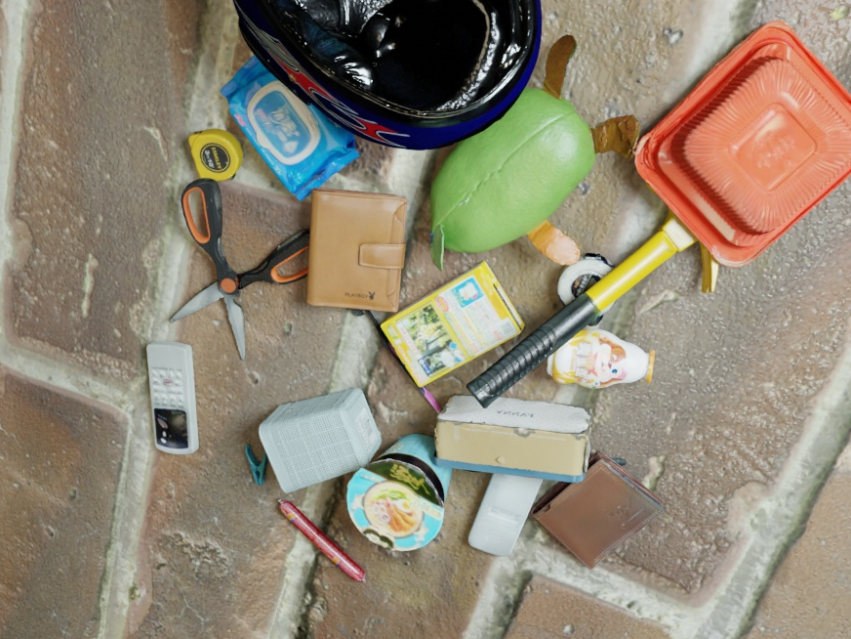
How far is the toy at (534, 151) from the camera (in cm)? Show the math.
Endpoints: (573, 37), (437, 266)
Real span ≈ 26.7 cm
Span in pixels = √((573 - 437)² + (266 - 37)²) = 266 px
Focal length ≈ 900 px
Depth = focal length × real span / span in pixels = 900 × 26.7 / 266 = 90.3 cm
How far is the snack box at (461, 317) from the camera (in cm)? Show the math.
Endpoints: (399, 358), (506, 294)
Real span ≈ 14.0 cm
Span in pixels = √((506 - 399)² + (358 - 294)²) = 125 px
Depth = focal length × real span / span in pixels = 900 × 14.0 / 125 = 100.8 cm
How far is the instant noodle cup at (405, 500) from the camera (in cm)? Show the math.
Endpoints: (405, 435), (404, 552)
Real span ≈ 13.4 cm
Span in pixels = √((405 - 404)² + (552 - 435)²) = 117 px
Depth = focal length × real span / span in pixels = 900 × 13.4 / 117 = 103.1 cm
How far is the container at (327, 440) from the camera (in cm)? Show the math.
Endpoints: (267, 457), (375, 420)
Real span ≈ 13.5 cm
Span in pixels = √((375 - 267)² + (457 - 420)²) = 114 px
Depth = focal length × real span / span in pixels = 900 × 13.5 / 114 = 106.6 cm
